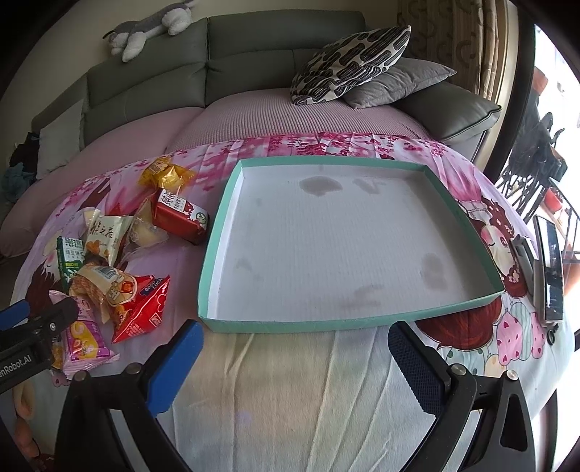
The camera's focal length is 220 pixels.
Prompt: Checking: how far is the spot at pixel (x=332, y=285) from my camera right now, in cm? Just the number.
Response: 20.0

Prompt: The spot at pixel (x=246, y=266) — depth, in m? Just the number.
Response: 0.213

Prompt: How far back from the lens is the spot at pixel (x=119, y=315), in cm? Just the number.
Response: 13.1

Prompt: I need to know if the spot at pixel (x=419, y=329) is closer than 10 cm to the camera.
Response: no

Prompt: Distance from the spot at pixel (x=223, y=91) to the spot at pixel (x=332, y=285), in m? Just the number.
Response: 1.000

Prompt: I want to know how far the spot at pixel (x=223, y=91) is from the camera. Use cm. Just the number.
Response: 75.3

